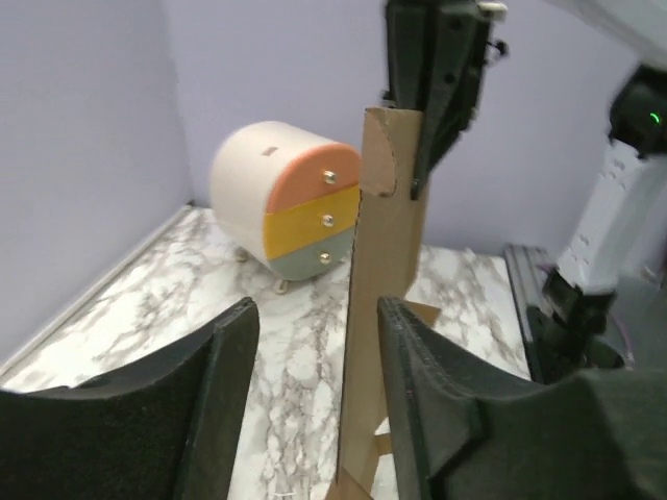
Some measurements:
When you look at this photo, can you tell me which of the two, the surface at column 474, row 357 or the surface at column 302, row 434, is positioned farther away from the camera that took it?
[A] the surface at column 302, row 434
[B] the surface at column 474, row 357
A
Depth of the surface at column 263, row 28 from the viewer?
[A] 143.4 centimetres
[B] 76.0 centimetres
B
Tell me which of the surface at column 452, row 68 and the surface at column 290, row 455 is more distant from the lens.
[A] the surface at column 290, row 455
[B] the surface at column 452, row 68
A
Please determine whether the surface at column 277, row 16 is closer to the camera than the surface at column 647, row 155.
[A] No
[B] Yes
A
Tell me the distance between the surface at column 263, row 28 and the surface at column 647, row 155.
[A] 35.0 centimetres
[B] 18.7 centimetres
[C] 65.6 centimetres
C
